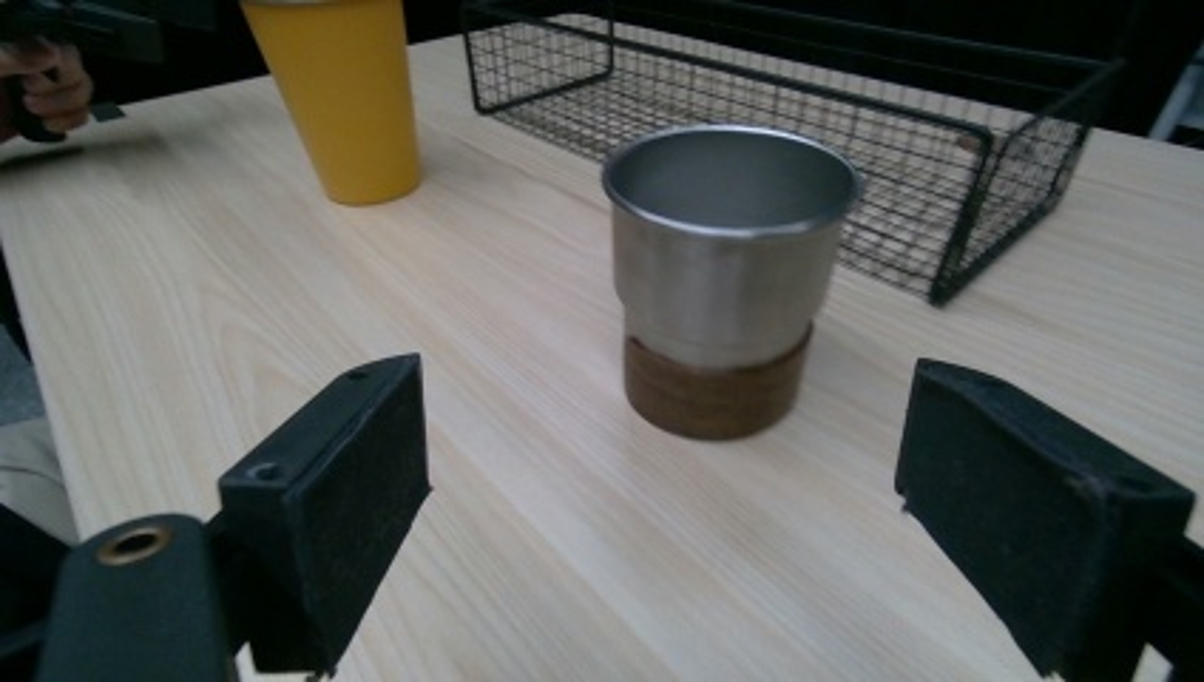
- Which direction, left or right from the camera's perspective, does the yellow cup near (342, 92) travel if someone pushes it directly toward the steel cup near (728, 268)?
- Right.
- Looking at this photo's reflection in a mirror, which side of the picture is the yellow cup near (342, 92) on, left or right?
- Right.
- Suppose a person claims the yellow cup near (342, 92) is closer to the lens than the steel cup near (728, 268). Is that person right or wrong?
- Wrong.
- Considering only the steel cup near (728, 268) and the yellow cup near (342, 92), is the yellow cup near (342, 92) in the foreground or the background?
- The background.
